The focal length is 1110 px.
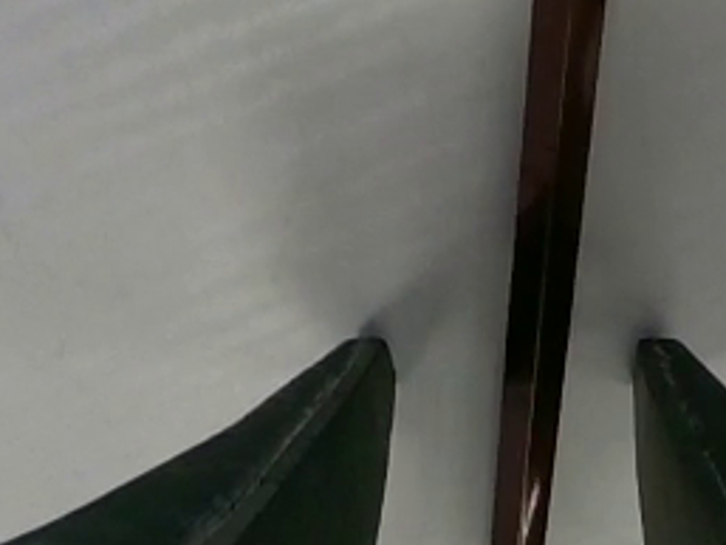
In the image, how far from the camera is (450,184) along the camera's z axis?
0.442 feet

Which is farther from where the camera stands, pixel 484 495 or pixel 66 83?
pixel 484 495

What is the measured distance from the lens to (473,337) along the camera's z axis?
0.481 ft

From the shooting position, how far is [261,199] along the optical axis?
0.457ft

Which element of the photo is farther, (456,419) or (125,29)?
(456,419)

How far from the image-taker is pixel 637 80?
12.4 cm

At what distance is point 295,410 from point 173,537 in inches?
1.28

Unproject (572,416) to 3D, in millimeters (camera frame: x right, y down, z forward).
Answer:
(29, 20, 152)

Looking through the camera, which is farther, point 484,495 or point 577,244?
point 484,495

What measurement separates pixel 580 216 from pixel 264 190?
3.9 cm

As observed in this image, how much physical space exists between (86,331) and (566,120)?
0.07 meters

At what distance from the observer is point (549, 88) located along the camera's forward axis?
0.409 ft

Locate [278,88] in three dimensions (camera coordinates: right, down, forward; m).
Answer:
(-0.009, -0.021, 0.131)

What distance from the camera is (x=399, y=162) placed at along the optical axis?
13.4 cm

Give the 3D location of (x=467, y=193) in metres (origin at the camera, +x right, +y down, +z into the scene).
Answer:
(0.013, -0.010, 0.135)

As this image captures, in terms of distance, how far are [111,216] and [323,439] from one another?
47 mm

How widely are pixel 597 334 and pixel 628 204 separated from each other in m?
0.02

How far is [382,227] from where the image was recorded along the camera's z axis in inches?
5.48

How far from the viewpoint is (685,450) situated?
0.325 feet

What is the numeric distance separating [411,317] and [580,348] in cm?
2.3

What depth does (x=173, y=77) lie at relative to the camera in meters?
0.13
